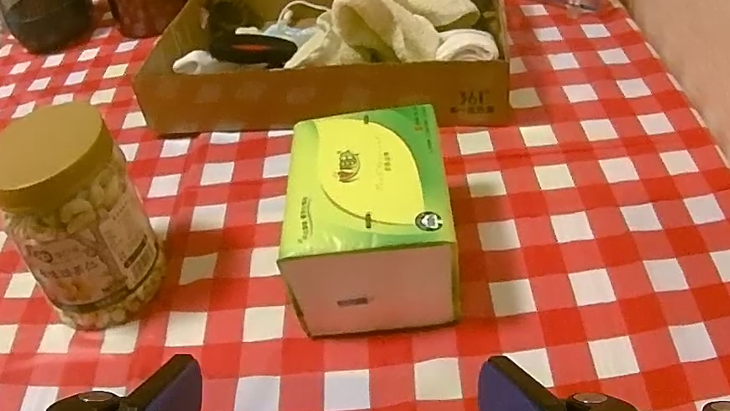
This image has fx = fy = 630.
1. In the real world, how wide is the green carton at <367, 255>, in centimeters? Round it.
roughly 10 cm
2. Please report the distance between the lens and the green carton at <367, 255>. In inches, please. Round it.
roughly 14 in
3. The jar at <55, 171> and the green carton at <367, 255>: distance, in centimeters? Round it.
roughly 19 cm
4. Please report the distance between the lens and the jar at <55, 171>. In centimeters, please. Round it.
roughly 35 cm
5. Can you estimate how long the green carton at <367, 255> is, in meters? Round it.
roughly 0.14 m
